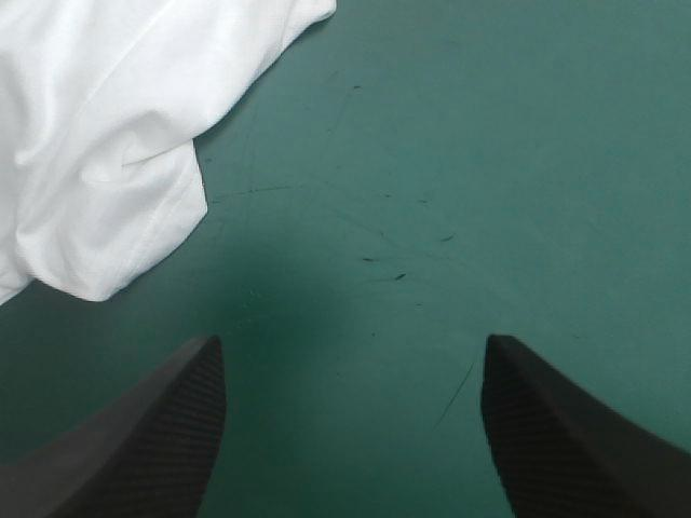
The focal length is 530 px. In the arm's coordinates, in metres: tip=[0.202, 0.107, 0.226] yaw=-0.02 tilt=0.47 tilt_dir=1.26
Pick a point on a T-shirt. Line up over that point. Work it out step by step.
T-shirt: at (111, 83)
Going straight down, the gripper lands at: (303, 321)
Offset right in the picture ~ -0.093 m
Offset up in the picture ~ 0.109 m
Picture right, in the arm's axes = (cos(yaw), sin(yaw)) = (cos(-0.02), sin(-0.02)) = (1.000, -0.020)
Picture up, in the arm's axes = (-sin(yaw), cos(yaw)) = (0.020, 1.000)
Move = offset right * picture right + offset up * picture up = -0.093 * (1.000, -0.020) + 0.109 * (0.020, 1.000) = (-0.091, 0.111) m
New position = tip + move = (0.202, 0.107) + (-0.091, 0.111) = (0.111, 0.218) m
Length of the move = sqrt((-0.091)**2 + 0.111**2) = 0.144 m
Lined up before the move (within 0.02 m)? 0.144 >= 0.02, so no
